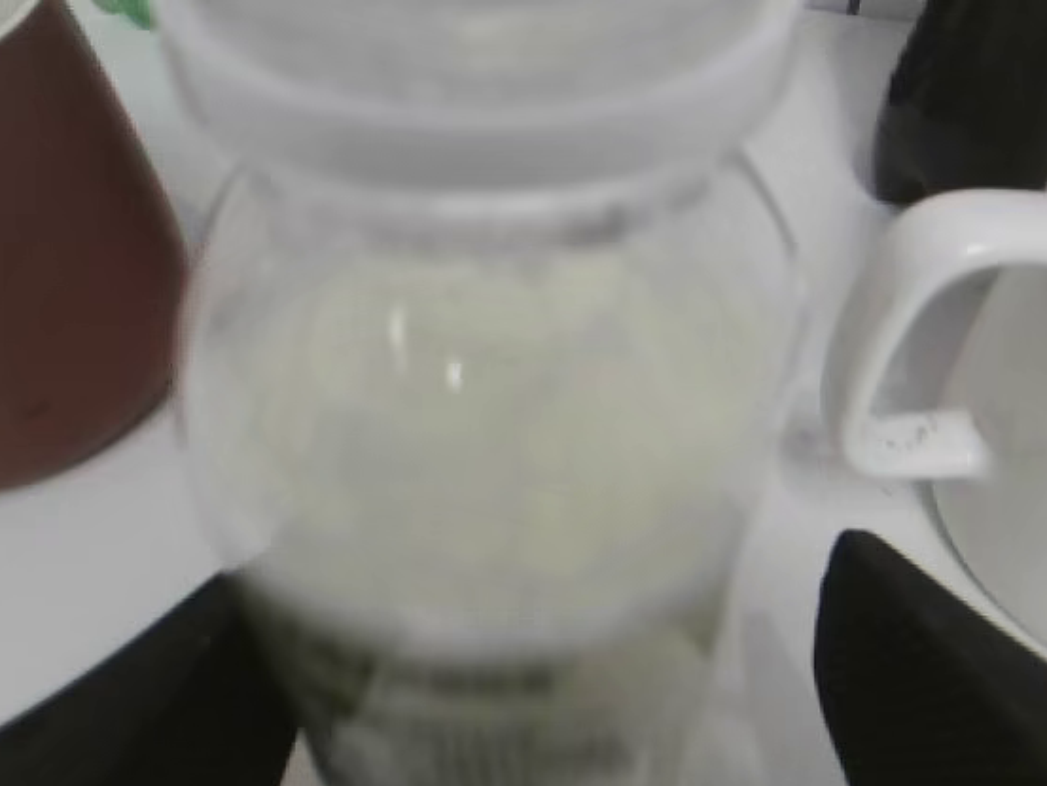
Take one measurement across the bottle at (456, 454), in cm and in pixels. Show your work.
True size ≈ 12.1 cm
Edge pixels: (188, 454), (765, 454)
Apparent size = 765 - 188 = 577 px
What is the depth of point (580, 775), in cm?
8.3
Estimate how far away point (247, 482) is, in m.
0.189
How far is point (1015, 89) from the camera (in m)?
0.221
